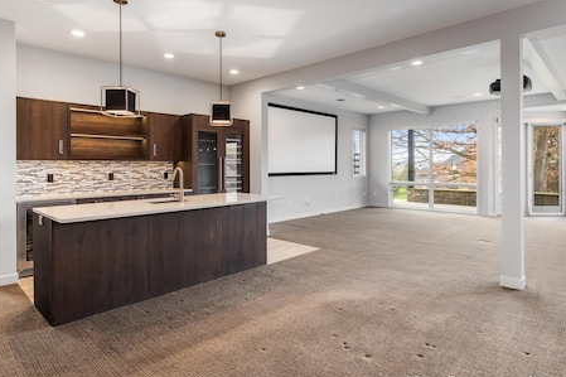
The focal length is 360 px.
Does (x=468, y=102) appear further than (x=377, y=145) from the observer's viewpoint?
No

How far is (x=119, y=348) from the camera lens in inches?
95.1

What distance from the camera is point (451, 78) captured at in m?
6.57

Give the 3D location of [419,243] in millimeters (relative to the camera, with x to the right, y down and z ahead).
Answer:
(2131, 864, 5817)

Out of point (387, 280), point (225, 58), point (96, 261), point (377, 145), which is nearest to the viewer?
point (96, 261)

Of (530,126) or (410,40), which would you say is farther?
(530,126)

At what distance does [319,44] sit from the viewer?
4.64m

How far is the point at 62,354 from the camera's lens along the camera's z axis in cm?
232

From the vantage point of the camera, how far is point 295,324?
283 cm

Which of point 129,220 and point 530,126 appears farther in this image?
point 530,126

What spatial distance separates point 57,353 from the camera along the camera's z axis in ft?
7.65

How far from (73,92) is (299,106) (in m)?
4.94

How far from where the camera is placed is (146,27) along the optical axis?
3.94 m

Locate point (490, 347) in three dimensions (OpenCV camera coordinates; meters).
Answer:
(1.40, 1.07, 2.55)

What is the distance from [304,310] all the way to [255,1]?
2922 mm

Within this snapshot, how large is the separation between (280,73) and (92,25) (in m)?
2.98

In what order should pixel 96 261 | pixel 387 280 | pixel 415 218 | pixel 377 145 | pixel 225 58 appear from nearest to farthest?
pixel 96 261 < pixel 387 280 < pixel 225 58 < pixel 415 218 < pixel 377 145

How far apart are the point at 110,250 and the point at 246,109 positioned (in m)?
4.20

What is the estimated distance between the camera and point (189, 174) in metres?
5.79

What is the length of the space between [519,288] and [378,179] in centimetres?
729

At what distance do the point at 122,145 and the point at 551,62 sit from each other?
21.8ft

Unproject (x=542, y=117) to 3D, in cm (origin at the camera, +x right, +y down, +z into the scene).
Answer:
(615, -170, 883)

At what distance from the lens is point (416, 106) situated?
9.17 m
